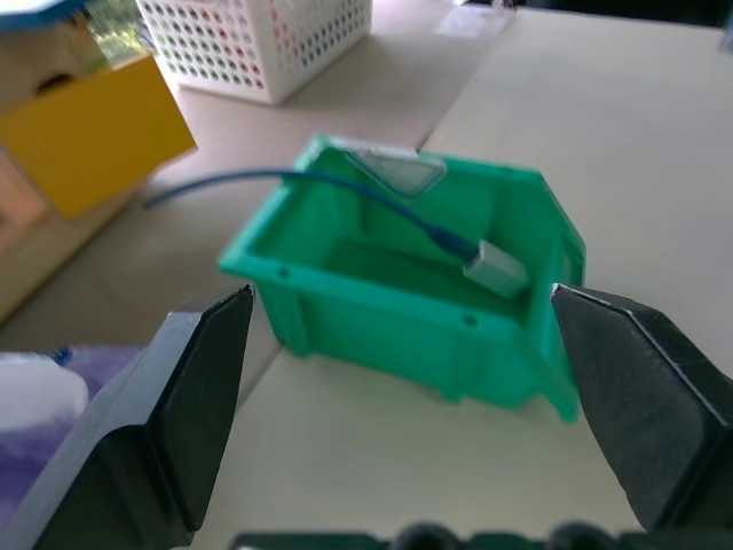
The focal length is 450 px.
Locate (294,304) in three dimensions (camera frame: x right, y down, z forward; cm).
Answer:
(-3.5, 1.3, 22.2)

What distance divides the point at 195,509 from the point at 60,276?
297mm

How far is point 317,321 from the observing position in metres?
0.23

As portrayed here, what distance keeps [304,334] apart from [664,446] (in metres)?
0.19

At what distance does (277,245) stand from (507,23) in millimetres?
487

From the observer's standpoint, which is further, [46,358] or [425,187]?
[425,187]

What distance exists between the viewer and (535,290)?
0.26 m

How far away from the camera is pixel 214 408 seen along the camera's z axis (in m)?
0.08

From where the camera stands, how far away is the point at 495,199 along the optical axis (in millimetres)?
250

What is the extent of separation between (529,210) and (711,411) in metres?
0.20

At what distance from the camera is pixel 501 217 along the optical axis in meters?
0.26

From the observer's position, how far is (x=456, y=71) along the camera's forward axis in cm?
47.8

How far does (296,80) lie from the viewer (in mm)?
453

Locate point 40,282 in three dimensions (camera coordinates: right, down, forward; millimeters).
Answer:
(-216, 4, 295)

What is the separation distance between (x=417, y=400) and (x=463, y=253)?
0.09 metres

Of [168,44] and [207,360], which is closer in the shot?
[207,360]

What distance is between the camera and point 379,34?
55.5cm

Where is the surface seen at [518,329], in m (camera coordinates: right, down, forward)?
(0.061, 0.021, 0.183)

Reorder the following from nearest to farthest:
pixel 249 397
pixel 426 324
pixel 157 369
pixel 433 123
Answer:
pixel 157 369 < pixel 426 324 < pixel 249 397 < pixel 433 123

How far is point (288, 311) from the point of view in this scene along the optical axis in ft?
0.76

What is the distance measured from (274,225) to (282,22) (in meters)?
0.26

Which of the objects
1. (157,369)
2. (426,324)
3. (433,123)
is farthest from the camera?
(433,123)

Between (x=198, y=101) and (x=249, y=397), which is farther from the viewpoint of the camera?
(x=198, y=101)
